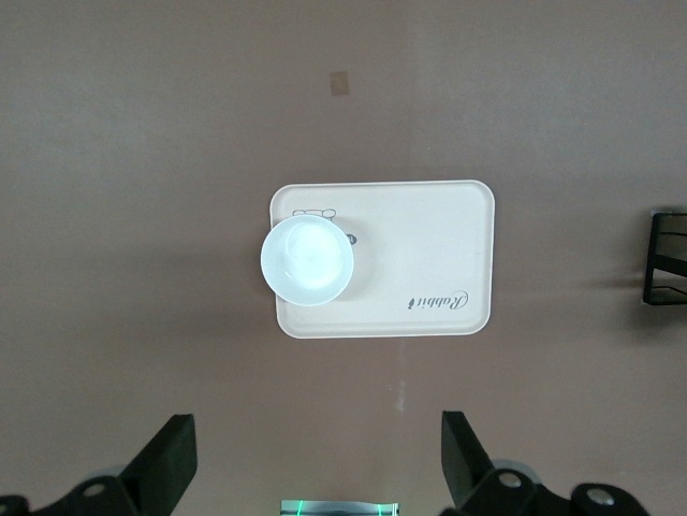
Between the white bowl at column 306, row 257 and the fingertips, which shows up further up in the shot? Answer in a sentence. In the shot, the white bowl at column 306, row 257 appears further up.
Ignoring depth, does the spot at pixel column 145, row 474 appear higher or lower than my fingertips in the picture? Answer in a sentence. The spot at pixel column 145, row 474 is lower in the picture.
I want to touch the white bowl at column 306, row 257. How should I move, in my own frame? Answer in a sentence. My fingers reach the white bowl once I move 4.6 centimeters to the left, 3.3 centimeters up and 41.3 centimeters forward.
